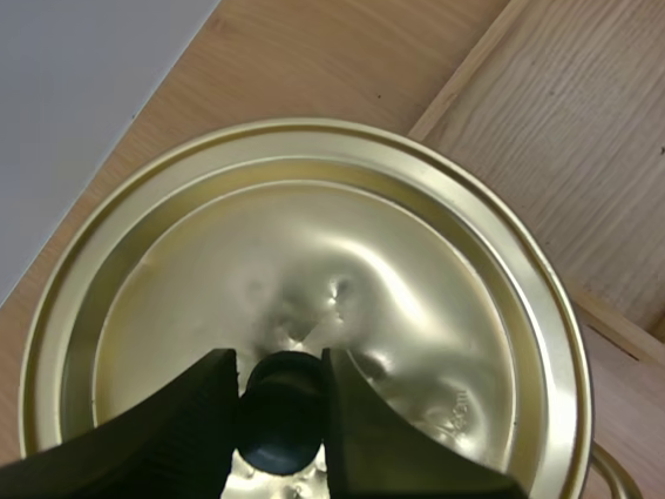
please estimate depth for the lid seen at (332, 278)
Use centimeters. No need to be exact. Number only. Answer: 14
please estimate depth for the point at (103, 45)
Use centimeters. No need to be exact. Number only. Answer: 29
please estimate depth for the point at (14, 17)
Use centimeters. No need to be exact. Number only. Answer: 30
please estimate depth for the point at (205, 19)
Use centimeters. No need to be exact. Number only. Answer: 28
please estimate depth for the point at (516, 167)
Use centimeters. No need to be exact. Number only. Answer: 24
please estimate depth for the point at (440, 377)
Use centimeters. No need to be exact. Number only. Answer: 14
